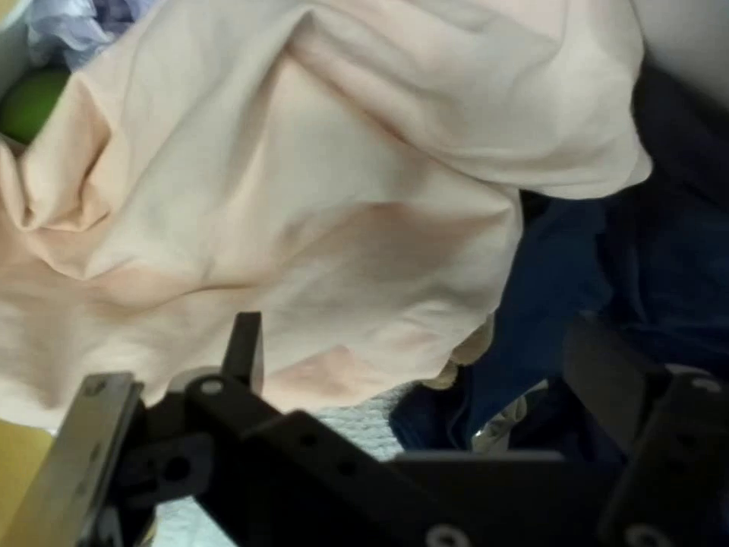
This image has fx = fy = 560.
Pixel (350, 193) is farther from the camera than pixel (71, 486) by 147 mm.
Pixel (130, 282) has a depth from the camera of 249 mm.
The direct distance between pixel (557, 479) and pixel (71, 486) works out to 75 mm.
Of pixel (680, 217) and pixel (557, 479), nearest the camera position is pixel (557, 479).
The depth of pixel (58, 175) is 248 mm.
